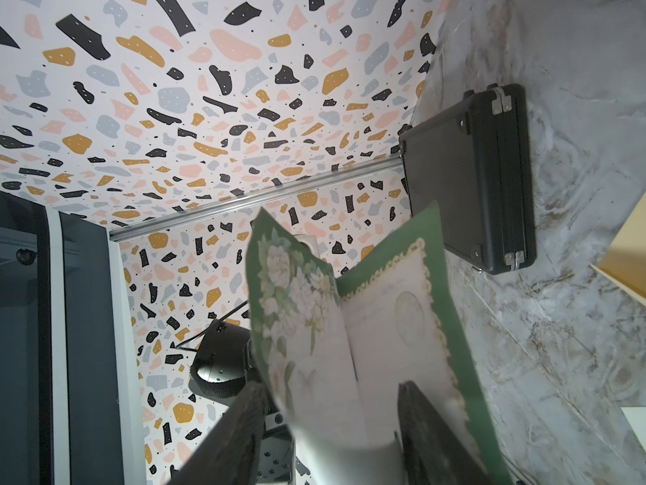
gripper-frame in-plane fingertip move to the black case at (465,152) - Right 16.2cm; up 2.9cm
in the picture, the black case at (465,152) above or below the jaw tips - Above
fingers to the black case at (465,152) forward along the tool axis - 28.5cm
